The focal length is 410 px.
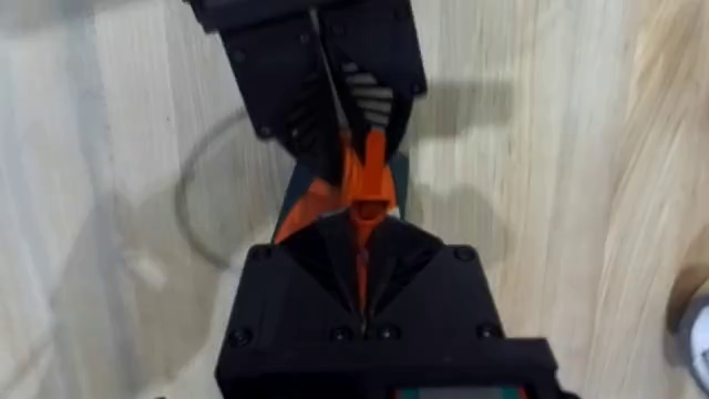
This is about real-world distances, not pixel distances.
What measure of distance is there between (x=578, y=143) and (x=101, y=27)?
1.107 feet

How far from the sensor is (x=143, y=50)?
0.883 feet

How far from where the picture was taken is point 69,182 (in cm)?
28.8

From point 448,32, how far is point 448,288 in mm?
194

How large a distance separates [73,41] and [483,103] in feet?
0.914

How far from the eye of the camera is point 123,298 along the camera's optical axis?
0.312m

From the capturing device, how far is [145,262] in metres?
0.305

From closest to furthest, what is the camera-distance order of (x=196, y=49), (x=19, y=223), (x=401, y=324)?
(x=401, y=324) < (x=196, y=49) < (x=19, y=223)

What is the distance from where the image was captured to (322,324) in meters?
0.128

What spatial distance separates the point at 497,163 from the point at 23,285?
1.205 feet

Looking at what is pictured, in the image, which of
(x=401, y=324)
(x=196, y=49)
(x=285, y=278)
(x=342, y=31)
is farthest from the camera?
(x=196, y=49)

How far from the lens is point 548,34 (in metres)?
0.276

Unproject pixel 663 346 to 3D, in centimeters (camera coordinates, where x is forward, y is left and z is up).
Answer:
(33.7, -25.3, -12.8)

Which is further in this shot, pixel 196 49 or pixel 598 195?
pixel 598 195

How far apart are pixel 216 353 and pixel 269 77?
24.1 centimetres

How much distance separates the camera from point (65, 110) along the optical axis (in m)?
0.276

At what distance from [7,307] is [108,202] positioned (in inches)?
4.79

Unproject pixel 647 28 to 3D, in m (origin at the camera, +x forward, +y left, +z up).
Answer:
(0.277, -0.197, 0.113)

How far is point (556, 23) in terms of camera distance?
0.900 feet

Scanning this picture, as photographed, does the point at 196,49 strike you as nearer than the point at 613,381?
Yes

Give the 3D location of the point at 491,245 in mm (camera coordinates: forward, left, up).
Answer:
(311, -101, -40)

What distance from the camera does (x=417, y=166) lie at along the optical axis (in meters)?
0.294
